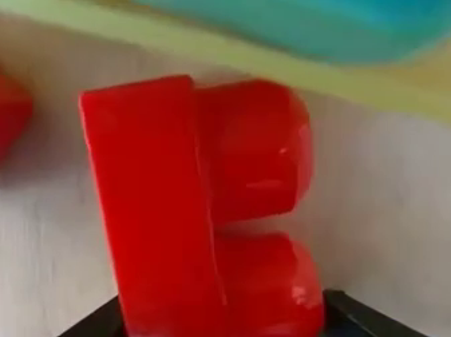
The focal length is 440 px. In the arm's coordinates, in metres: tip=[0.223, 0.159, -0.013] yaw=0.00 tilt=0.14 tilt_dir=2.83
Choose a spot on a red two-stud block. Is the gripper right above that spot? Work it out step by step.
Red two-stud block: pixel (202, 225)
Going straight down, the gripper lands at: (225, 303)
Gap right in the picture ~ -0.003 m
Gap up in the picture ~ 0.028 m
Picture right, in the arm's axes = (cos(yaw), sin(yaw)) = (cos(0.00), sin(0.00)) = (1.000, 0.000)
Picture up, in the arm's axes = (-sin(yaw), cos(yaw)) = (0.000, 1.000)
Move = gap right * picture right + gap up * picture up = -0.003 * (1.000, 0.000) + 0.028 * (0.000, 1.000) = (-0.003, 0.028) m
Target = tip + move = (0.223, 0.159) + (-0.003, 0.028) = (0.220, 0.187) m
Length of the move = sqrt((-0.003)**2 + 0.028**2) = 0.028 m
Lined up (within 0.02 m)? 0.028 >= 0.02, so no
